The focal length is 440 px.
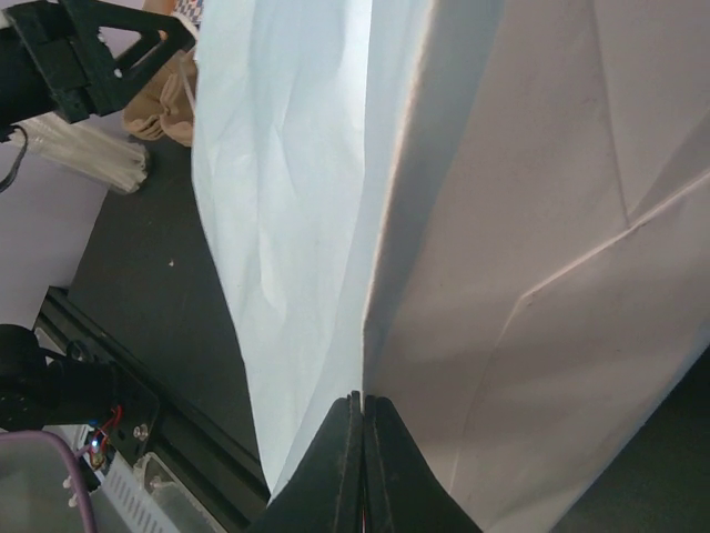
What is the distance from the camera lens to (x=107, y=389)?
1.442ft

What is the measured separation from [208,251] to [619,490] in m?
0.381

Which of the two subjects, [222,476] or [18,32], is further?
[222,476]

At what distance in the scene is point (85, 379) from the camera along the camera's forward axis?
16.75 inches

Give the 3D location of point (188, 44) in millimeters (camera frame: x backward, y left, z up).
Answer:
(-310, 117, 161)

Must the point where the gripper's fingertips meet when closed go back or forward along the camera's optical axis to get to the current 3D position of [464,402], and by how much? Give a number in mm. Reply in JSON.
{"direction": "forward", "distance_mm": 33}

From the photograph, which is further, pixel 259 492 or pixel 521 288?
pixel 259 492

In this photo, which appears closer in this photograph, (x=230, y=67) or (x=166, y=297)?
(x=230, y=67)

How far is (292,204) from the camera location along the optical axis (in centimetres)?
17.1

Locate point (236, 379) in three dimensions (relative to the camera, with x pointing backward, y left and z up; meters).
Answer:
(-0.368, 0.096, -0.094)

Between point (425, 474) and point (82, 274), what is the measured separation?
0.685 meters

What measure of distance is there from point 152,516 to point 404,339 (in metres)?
0.382

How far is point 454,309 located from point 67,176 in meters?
0.726

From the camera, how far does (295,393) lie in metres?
0.170

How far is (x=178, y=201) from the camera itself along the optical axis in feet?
1.661

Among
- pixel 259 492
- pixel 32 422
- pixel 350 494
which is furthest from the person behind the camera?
pixel 32 422

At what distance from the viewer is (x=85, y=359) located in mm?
504

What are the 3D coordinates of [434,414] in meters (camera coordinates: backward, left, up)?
(-0.125, -0.024, -0.042)

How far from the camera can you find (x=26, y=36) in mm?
240

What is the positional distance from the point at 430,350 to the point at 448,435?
30 mm

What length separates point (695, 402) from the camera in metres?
0.189

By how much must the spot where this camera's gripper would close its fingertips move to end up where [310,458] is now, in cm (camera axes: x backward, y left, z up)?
(2.8, 0.9, 0.4)

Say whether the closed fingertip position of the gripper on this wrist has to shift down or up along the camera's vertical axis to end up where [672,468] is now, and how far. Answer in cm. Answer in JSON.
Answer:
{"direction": "down", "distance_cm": 5.4}

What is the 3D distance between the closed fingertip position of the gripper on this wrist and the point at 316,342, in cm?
6.3

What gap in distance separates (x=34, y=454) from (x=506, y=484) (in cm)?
60.5

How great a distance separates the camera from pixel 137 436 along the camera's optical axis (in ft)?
1.339

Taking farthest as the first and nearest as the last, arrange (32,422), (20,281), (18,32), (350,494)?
(20,281) → (32,422) → (18,32) → (350,494)
